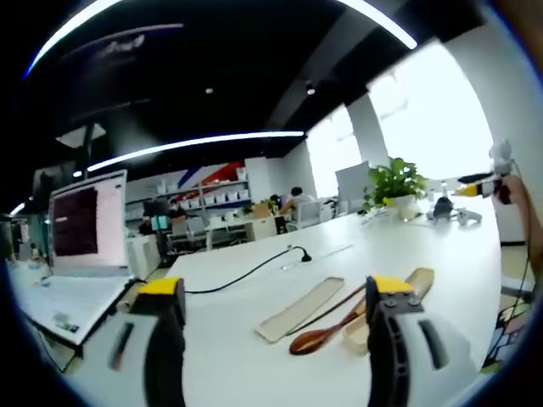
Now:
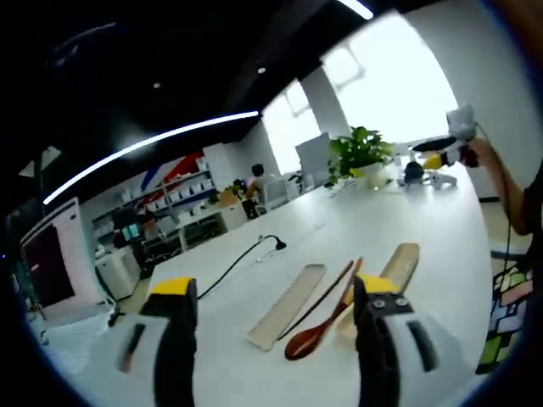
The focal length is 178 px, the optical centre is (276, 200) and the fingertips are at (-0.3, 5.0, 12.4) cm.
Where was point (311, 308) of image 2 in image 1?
[324, 313]
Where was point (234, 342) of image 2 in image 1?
[242, 331]
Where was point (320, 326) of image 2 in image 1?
[328, 329]
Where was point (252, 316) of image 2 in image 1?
[266, 312]
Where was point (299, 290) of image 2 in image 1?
[315, 297]
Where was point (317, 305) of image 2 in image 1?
[331, 311]
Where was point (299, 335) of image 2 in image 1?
[307, 334]
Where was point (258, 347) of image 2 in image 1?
[265, 338]
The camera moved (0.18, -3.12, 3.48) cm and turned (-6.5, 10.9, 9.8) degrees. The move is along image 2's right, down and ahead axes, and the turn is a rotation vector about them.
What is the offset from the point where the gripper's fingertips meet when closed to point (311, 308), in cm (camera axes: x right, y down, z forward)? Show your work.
Same point in image 1: (324, 313)
Lens distortion: significant, but it mostly cancels in the depth
Corrected for the turn = (324, 313) rotated by (6.5, -10.9, -9.8) degrees = (302, 277)
Disparity in y = 277 - 308 = -31 px
Pixels from centre = 277 - 200 = 77 px
Depth = (focal length * move down - pixels from centre * move ahead) / disparity = (178 * (-3.12) - 77 * 3.48) / (-31) = (-555.36 - 267.96) / (-31) = -823.32 / (-31) = 26.6 cm
Right of the camera: about 6.1 cm
Down from the camera: about 18.9 cm
Offset = (right, down, depth) - fingertips = (6.1, 18.9, 26.6) - (-0.3, 5.0, 12.4) = (6.4, 13.9, 14.2) cm
Between the fingers? no
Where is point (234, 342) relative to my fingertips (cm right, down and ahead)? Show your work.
Same point in image 1: (242, 331)
Lens distortion: too large to triangulate
Depth by eye: about 22.9 cm
Right of the camera: about -7.3 cm
Down from the camera: about 24.5 cm
Offset = (right, down, depth) - fingertips = (-7.3, 24.5, 22.9) - (-0.3, 5.0, 12.4) = (-7.0, 19.5, 10.5) cm
Between the fingers? no
